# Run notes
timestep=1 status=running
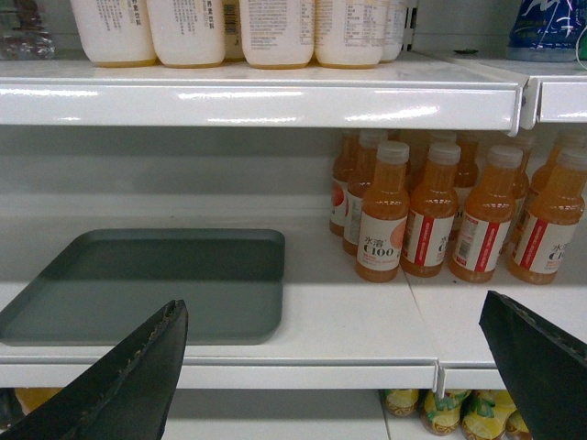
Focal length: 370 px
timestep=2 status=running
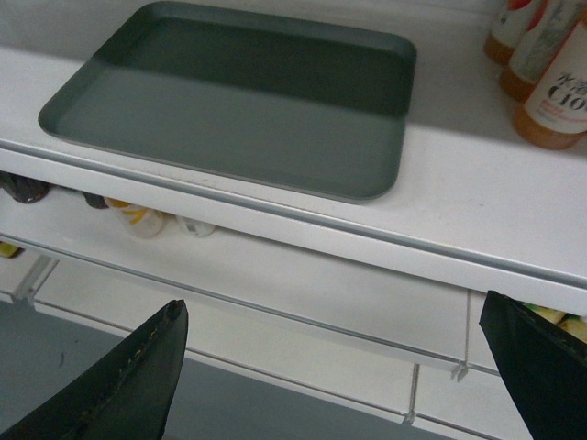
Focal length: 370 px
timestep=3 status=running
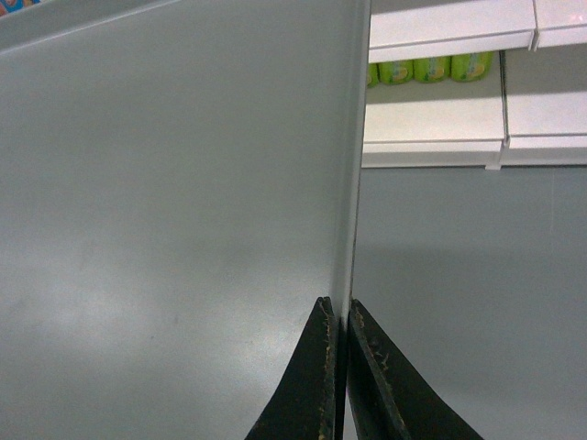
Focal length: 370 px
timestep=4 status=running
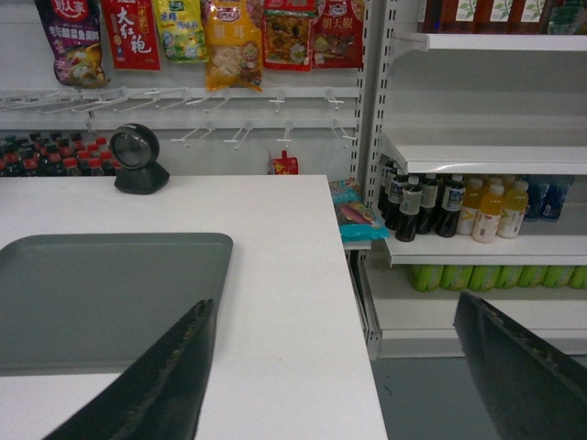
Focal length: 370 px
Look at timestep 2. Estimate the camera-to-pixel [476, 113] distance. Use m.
0.373 metres from the camera.
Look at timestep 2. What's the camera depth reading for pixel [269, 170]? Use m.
0.328 metres, roughly.
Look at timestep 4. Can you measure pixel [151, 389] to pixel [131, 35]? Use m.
1.208 metres or so.
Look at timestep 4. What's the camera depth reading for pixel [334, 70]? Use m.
It's about 1.135 metres away.
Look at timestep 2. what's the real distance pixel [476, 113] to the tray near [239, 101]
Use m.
Roughly 0.243 metres in a straight line.
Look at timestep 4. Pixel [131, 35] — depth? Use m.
1.033 metres or so.
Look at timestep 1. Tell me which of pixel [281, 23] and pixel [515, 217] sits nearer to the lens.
The nearer one is pixel [281, 23].
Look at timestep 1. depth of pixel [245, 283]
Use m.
Approximately 0.516 metres.
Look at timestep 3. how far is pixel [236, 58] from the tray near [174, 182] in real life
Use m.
It comes to 0.063 metres.
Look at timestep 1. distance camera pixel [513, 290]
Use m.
About 0.519 metres from the camera.
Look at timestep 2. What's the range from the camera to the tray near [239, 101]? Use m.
Estimated at 0.383 metres.
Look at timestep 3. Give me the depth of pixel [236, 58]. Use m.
Maybe 0.161 metres.
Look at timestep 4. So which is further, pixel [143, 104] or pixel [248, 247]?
Pixel [143, 104] sits farther back.
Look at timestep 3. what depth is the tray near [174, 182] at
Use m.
Close to 0.144 metres.
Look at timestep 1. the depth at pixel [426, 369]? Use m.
I'd say 0.406 metres.
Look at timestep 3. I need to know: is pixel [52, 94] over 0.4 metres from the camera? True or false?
false
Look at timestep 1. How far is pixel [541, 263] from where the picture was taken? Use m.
Its depth is about 0.510 metres.
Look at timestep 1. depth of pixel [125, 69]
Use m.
I'd say 0.319 metres.
